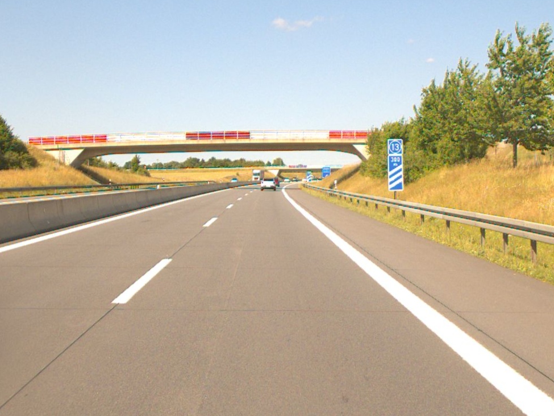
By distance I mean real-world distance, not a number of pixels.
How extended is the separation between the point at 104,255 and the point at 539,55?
3587 cm

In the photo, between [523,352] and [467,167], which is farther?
[467,167]

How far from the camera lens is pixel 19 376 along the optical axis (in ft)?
23.0

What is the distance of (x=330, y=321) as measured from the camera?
9.79m

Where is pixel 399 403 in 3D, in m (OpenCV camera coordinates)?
(0.84, 1.27, 6.33)

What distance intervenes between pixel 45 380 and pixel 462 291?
278 inches

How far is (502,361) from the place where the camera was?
775 centimetres

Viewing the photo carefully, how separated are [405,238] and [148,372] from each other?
55.9 ft

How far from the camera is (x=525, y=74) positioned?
154 ft

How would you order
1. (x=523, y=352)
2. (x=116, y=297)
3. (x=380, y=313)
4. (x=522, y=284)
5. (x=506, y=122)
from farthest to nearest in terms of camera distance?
(x=506, y=122), (x=522, y=284), (x=116, y=297), (x=380, y=313), (x=523, y=352)

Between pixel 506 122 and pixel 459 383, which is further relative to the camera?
pixel 506 122

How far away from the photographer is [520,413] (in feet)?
20.0

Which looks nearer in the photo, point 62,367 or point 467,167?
point 62,367

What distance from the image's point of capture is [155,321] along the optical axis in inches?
389

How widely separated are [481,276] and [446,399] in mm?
8381

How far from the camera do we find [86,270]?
14.9 metres

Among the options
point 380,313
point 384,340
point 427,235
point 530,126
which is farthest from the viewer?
point 530,126

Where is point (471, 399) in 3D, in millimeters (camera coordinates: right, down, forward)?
(1347, 1265, 6412)

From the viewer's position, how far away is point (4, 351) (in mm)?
8118

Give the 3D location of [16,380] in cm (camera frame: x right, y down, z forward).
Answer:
(-198, 124, 701)

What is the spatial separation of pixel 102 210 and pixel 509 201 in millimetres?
15786

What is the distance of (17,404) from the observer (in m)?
6.24

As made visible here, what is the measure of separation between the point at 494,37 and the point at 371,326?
1652 inches
